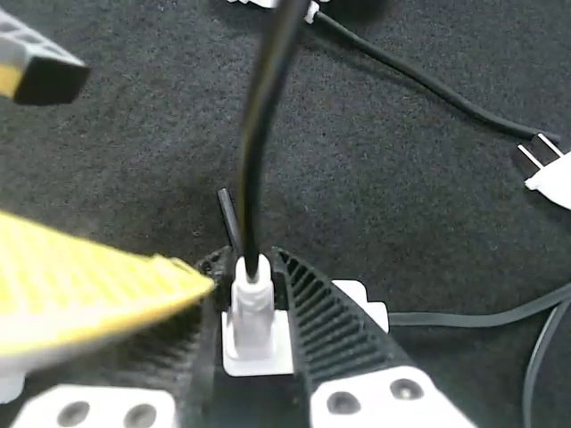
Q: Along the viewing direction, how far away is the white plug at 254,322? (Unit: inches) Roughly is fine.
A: Approximately 5 in.
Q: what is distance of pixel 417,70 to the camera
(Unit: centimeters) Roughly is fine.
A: The camera is 19 cm from pixel 417,70.
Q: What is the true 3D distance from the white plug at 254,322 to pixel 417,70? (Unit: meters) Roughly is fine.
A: approx 0.14 m
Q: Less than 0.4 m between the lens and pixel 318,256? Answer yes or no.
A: yes
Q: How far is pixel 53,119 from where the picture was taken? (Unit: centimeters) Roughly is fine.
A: Looks like 17 cm.
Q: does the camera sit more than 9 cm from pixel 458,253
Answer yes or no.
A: yes
